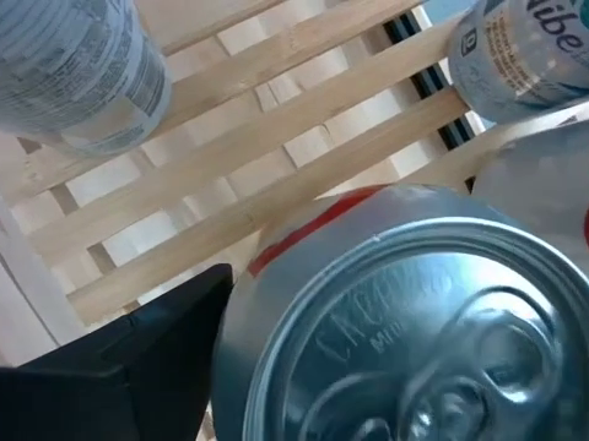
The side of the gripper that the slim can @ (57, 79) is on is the left.
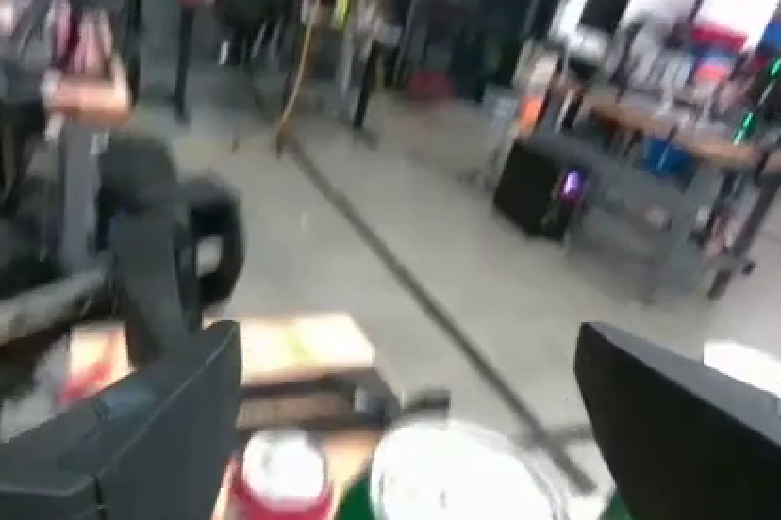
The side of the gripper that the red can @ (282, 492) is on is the left.
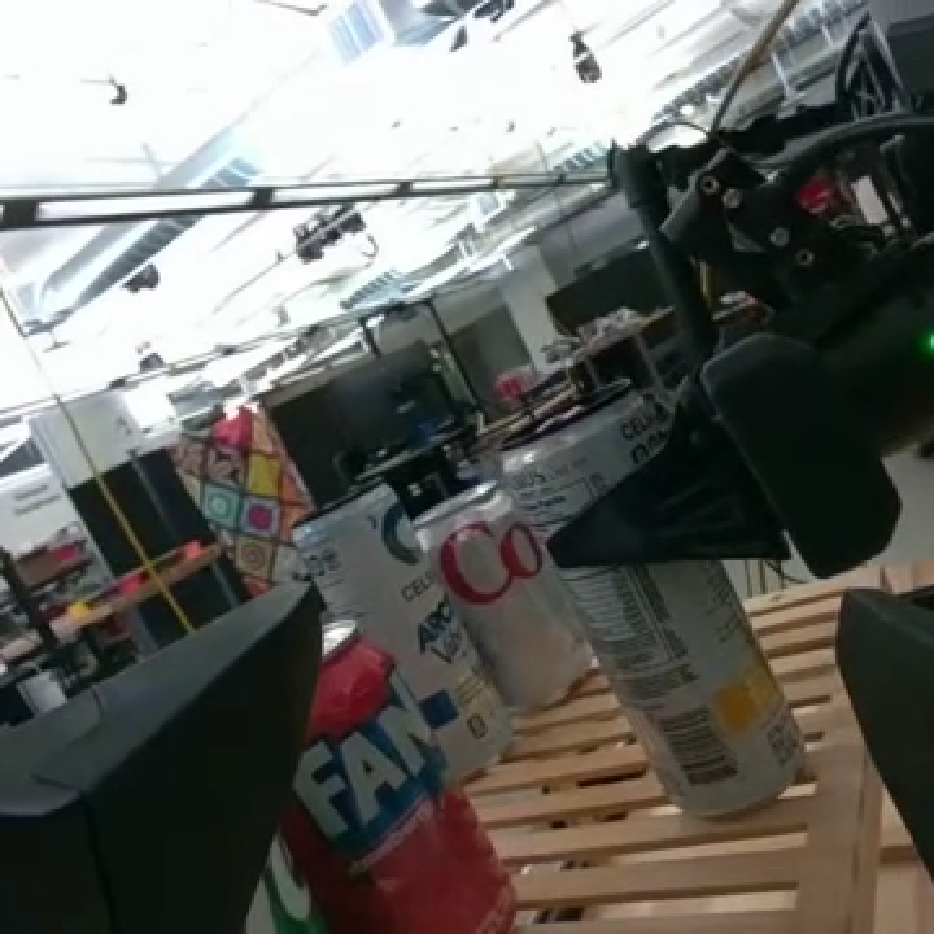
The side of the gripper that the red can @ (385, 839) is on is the left.
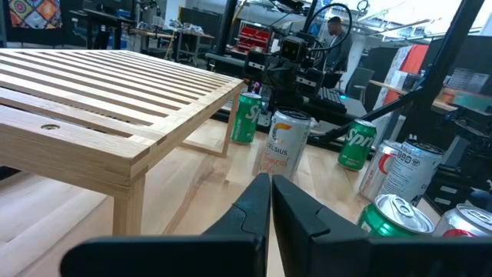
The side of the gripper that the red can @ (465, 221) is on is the right.
